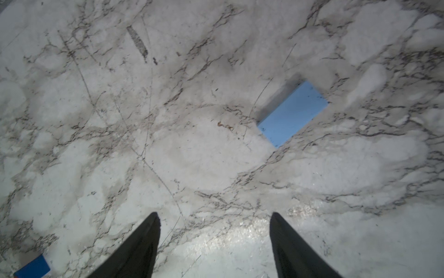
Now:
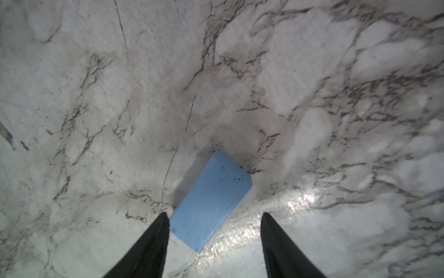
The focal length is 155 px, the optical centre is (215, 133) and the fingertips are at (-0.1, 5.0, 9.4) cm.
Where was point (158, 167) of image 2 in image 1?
[254, 90]
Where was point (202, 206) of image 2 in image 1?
[289, 114]
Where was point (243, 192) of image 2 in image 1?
[320, 108]
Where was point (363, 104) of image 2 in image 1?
[411, 66]
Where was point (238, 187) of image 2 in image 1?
[319, 103]
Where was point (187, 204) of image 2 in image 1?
[276, 114]
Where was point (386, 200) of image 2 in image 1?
[414, 135]
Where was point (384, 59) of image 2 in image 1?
[430, 38]
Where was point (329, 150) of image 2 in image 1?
[381, 94]
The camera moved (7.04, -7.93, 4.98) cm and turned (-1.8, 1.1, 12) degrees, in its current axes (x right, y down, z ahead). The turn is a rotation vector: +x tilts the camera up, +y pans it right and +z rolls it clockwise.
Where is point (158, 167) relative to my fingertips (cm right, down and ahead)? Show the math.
Same point in image 1: (254, 90)
Lens distortion: small
Corrected for the turn = (254, 90) rotated by (1.8, -1.1, -12) degrees = (241, 78)
Disparity in y = 78 - 167 = -89 px
Pixels from centre = 78 - 133 = -55 px
Depth = (focal length * move down - pixels from centre * move ahead) / disparity = (155 * (-7.93) - (-55) * 4.98) / (-89) = (-1229.15 - (-273.9)) / (-89) = -955.25 / (-89) = 10.7 cm
Right of the camera: about -3.9 cm
Down from the camera: about 2.2 cm
Offset = (right, down, depth) - fingertips = (-3.9, 2.2, 10.7) - (-0.1, 5.0, 9.4) = (-3.8, -2.8, 1.3) cm
Between the fingers? no
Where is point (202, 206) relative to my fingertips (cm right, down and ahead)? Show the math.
Same point in image 1: (289, 114)
Lens distortion: small
Corrected for the turn = (289, 114) rotated by (1.8, -1.1, -12) degrees = (280, 95)
Disparity in y = 95 - 206 = -111 px
Pixels from centre = 95 - 133 = -38 px
Depth = (focal length * move down - pixels from centre * move ahead) / disparity = (155 * (-7.93) - (-38) * 4.98) / (-111) = (-1229.15 - (-189.24)) / (-111) = -1039.91 / (-111) = 9.4 cm
Right of the camera: about -0.8 cm
Down from the camera: about 4.1 cm
Offset = (right, down, depth) - fingertips = (-0.8, 4.1, 9.4) - (-0.1, 5.0, 9.4) = (-0.7, -0.9, 0.0) cm
Between the fingers? yes
